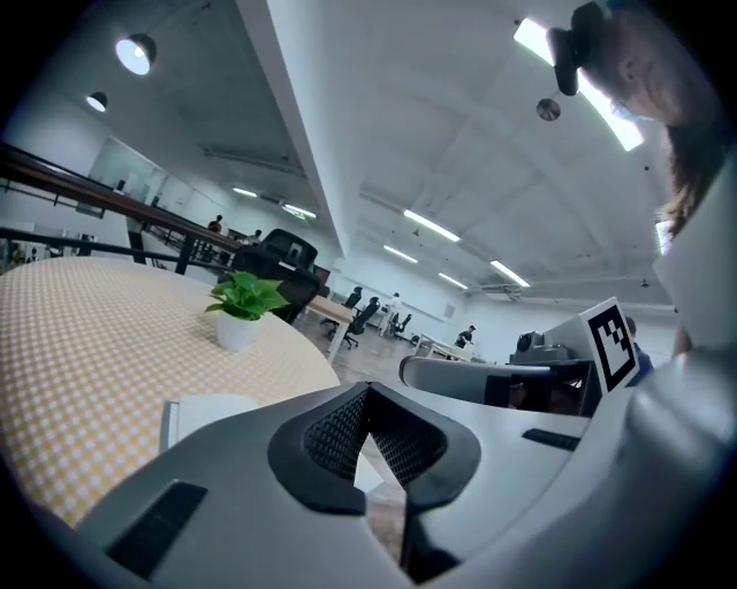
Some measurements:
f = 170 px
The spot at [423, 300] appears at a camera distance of five hundred sixty centimetres.
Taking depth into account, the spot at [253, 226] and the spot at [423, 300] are six hundred twenty-four centimetres apart.
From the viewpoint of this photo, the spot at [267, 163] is three hundred sixty-seven centimetres away.
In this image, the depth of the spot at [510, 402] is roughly eight centimetres.
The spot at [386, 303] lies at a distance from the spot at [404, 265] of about one hundred forty-one centimetres.
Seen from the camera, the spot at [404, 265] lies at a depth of five hundred sixty-two centimetres.
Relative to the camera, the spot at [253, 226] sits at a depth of five hundred five centimetres.
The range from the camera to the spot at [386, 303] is five hundred fifty centimetres.
